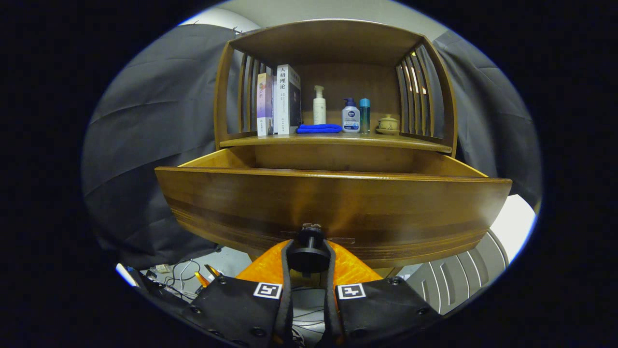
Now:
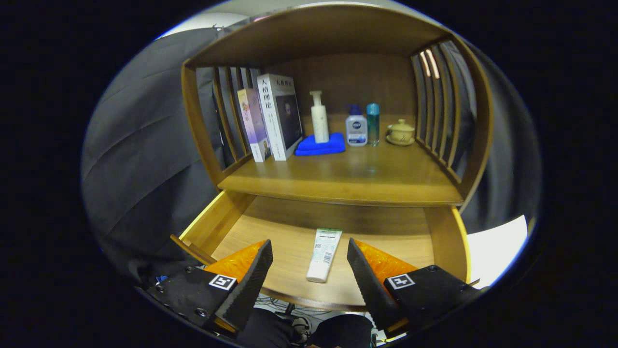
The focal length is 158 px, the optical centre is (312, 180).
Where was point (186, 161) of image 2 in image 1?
[177, 148]
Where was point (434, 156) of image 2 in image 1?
[418, 135]
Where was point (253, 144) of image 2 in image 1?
[260, 118]
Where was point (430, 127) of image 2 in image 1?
[412, 118]
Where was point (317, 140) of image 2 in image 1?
[317, 123]
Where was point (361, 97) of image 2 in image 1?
[354, 97]
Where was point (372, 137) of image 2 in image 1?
[364, 127]
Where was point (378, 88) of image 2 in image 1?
[368, 91]
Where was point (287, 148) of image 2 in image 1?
[291, 125]
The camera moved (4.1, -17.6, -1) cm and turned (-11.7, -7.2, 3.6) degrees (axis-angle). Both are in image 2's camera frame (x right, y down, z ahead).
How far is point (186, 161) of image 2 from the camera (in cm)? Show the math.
In image 1: (177, 148)
Lens distortion: too large to triangulate
Estimated depth ≈ 68.3 cm
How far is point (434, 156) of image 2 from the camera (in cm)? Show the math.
In image 1: (418, 135)
Lens distortion: too large to triangulate
Estimated depth ≈ 30.7 cm
